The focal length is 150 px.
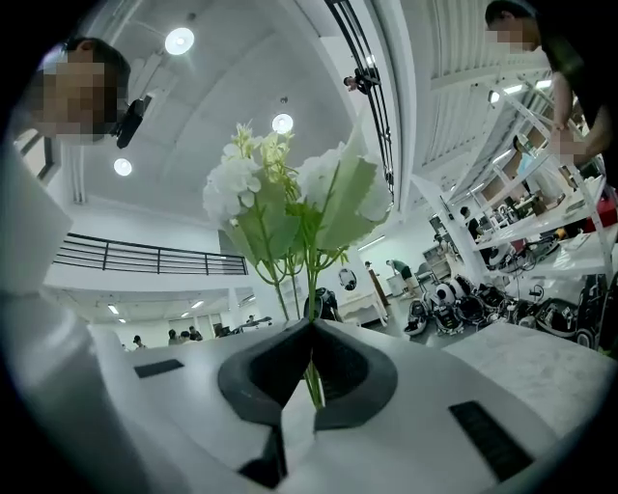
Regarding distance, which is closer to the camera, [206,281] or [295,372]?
[295,372]

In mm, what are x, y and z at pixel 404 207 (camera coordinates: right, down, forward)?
(2678, -1205, 3789)

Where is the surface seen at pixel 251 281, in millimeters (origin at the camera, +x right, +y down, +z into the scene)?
(-2119, 1123, 4776)

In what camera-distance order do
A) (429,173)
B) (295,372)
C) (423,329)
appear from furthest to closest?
(429,173) → (423,329) → (295,372)

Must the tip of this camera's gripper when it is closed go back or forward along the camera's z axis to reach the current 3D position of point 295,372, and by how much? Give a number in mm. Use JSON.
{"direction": "back", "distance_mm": 27}

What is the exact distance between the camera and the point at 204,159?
11.053 feet

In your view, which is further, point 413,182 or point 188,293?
point 188,293

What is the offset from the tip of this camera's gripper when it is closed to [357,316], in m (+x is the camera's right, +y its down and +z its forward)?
(1.017, 1.476, 2.919)

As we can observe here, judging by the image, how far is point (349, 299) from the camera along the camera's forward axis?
3261 mm

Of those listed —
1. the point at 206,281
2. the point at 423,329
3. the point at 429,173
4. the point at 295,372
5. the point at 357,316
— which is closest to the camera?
the point at 295,372

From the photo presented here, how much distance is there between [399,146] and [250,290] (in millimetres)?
5719

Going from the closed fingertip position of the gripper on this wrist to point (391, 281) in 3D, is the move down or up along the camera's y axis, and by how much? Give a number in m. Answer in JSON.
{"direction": "down", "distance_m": 1.000}

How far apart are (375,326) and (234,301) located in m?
4.13

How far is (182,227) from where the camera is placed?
403.0 cm

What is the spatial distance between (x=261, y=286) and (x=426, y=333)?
14.430 ft

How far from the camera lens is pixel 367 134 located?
3755mm

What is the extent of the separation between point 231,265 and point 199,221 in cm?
210.2

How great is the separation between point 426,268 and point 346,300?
8.009 feet

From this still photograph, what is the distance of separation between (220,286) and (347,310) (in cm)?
381.9

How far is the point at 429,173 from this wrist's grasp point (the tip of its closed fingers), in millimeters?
3475

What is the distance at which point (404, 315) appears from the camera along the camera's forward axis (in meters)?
2.61

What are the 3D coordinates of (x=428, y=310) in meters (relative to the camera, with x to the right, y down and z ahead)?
(1.828, 0.972, 1.853)

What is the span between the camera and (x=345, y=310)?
309.0 cm

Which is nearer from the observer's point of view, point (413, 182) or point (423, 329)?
point (423, 329)

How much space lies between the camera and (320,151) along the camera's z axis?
478.2 cm

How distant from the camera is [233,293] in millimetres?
4325

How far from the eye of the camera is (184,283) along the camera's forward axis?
3290 millimetres
